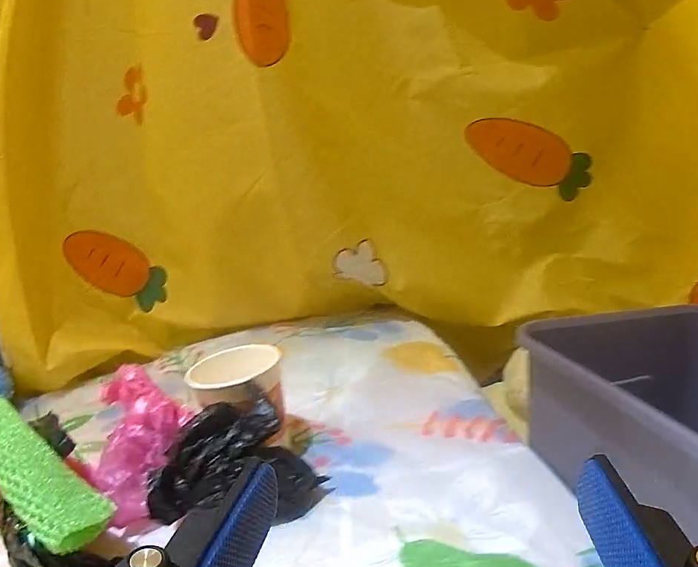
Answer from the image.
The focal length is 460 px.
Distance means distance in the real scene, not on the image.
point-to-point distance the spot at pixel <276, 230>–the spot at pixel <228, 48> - 8.0 in.
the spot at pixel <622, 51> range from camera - 18.0 in.
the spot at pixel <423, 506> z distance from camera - 9.8 in.
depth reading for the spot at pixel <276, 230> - 19.2 in.
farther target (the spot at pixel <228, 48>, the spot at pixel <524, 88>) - The spot at pixel <524, 88>.
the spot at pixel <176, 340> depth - 23.4 in.
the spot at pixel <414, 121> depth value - 21.1 in.
